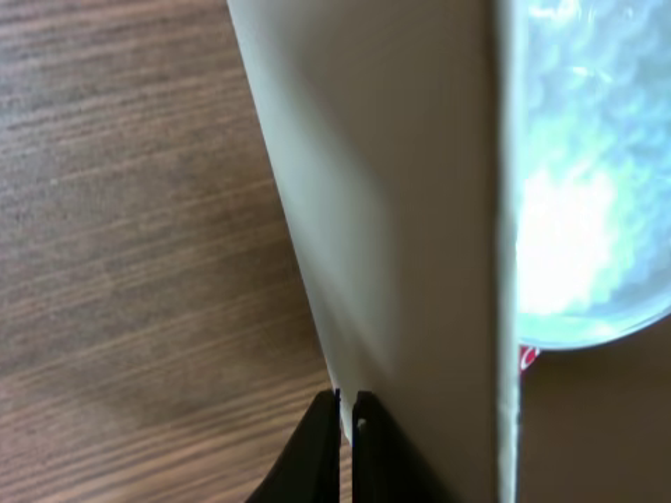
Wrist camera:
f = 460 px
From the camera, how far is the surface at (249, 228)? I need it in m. 0.136 m
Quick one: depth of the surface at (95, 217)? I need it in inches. 4.8 in
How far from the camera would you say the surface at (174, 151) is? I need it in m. 0.120 m
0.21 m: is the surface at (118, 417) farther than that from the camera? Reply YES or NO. NO
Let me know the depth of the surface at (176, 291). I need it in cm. 13.7 cm
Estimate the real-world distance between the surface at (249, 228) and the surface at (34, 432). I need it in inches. 3.6 in
